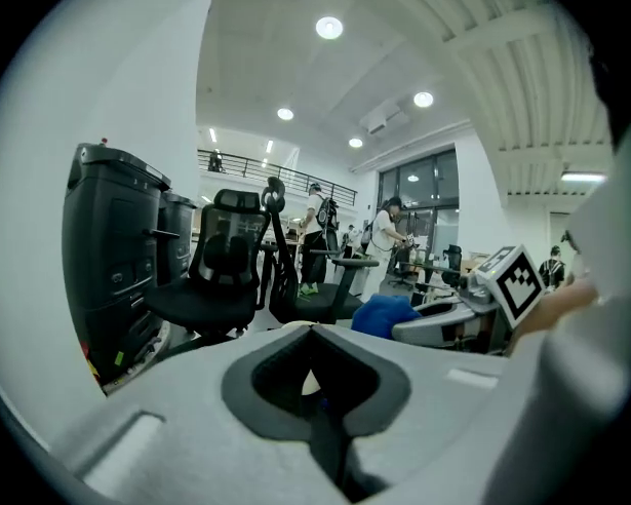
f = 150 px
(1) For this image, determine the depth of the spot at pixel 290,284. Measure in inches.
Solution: 30.3 in.
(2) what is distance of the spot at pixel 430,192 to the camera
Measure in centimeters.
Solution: 447.4 cm.
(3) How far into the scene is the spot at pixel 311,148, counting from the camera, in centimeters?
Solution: 551.4 cm.
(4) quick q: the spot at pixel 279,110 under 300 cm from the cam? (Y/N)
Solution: N.
